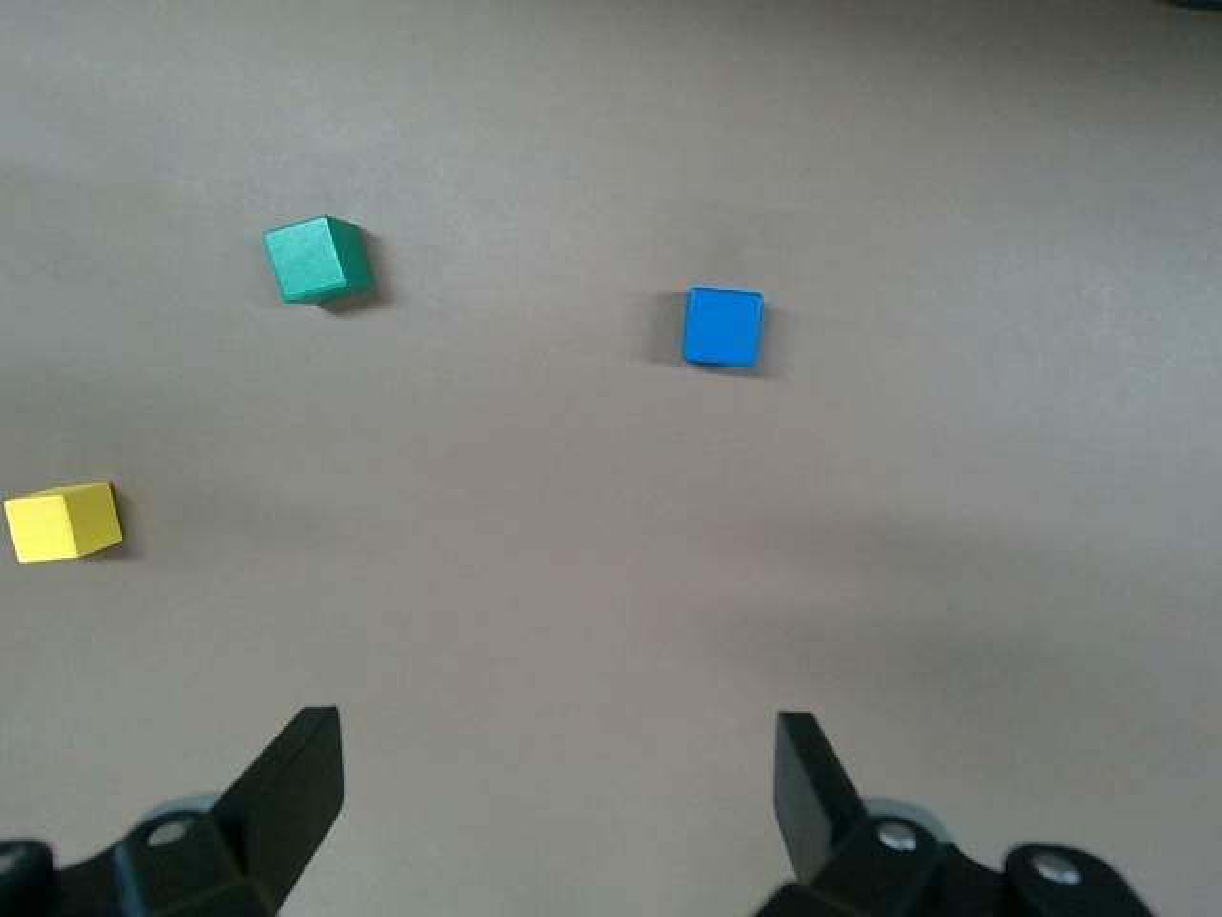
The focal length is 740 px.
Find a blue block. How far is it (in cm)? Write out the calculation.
Location: (722, 316)
Edge pixels: (719, 366), (727, 290)
Size in pixels = sqrt((727 - 719)^2 + (366 - 290)^2) = 76 px
True size: about 5.1 cm
Distance from the camera = focal length * true size / size in pixels = 740 * 5.1 / 76 = 49.7 cm
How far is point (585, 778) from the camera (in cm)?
61.4
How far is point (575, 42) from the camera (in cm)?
51.9
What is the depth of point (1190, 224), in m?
0.51
